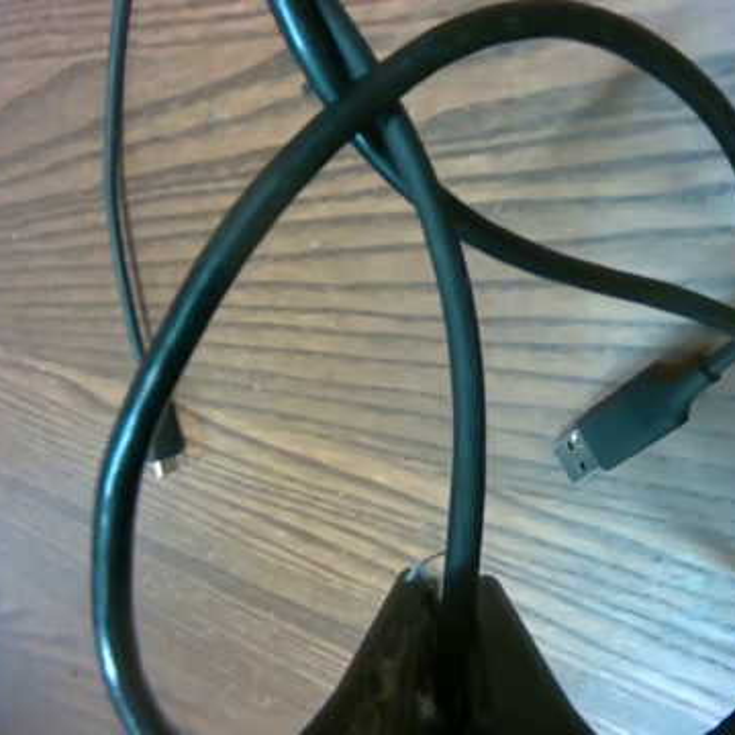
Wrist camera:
**If the grey plug were pushed a little toward the left edge of the frame, would it get farther from the centre?**
No.

**For the quickest grab of the grey plug, should the gripper parked at the left or right edge of the picture be used?**
Right.

